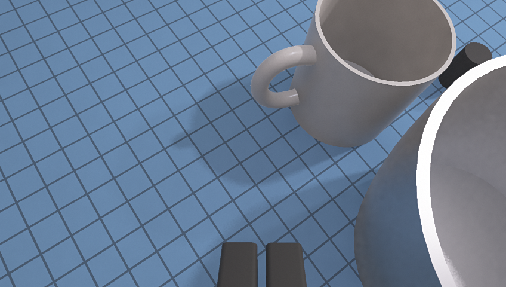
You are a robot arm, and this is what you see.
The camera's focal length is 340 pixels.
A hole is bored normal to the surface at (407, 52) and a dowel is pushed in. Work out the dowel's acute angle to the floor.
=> about 0°
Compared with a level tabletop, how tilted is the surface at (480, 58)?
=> about 0°
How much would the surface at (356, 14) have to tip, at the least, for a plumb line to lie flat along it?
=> about 0°
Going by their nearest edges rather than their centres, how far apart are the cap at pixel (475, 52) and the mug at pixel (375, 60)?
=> about 4.4 centimetres
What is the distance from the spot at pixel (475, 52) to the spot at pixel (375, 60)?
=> about 6.3 centimetres
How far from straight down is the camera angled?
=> about 24°
